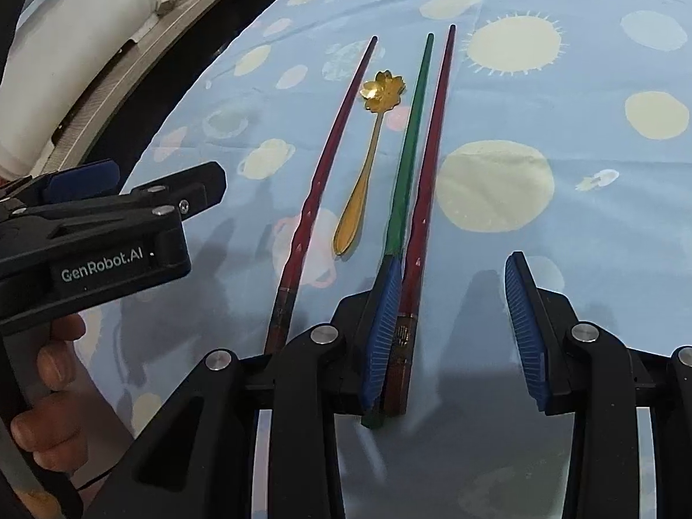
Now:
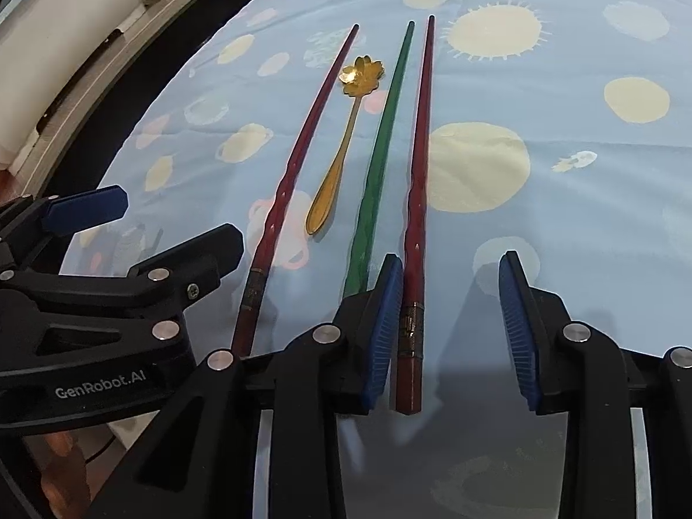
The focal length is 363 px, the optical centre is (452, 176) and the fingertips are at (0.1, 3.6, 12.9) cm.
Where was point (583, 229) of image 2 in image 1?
[605, 247]
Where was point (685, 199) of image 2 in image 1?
out of view
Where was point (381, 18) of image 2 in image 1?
[399, 30]
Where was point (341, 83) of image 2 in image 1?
[362, 98]
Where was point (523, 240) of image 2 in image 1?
[546, 259]
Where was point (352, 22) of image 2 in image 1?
[370, 34]
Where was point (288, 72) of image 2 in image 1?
[307, 86]
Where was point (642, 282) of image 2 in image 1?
[660, 299]
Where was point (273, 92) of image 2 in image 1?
[293, 106]
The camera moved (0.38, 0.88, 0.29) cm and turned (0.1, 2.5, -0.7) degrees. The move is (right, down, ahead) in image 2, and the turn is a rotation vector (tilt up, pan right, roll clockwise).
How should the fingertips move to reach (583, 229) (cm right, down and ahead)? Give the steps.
Same point in image 1: (605, 247)
Lens distortion: too large to triangulate
Depth by eye ≈ 13.1 cm
Right of the camera ≈ 5.0 cm
Down from the camera ≈ 2.0 cm
Offset = (right, down, depth) - fingertips = (5.0, 2.0, 13.1) - (0.1, 3.6, 12.9) = (4.9, -1.6, 0.2) cm
If I closed now, would that point be between the fingertips? maybe
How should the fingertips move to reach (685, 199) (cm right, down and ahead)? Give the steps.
Same point in image 1: out of view, so can't triangulate
Depth by eye ≈ 12.8 cm
Right of the camera ≈ 9.7 cm
Down from the camera ≈ 1.0 cm
Offset = (right, down, depth) - fingertips = (9.7, 1.0, 12.8) - (0.1, 3.6, 12.9) = (9.6, -2.6, -0.1) cm
If I closed now, would that point be between the fingertips? no
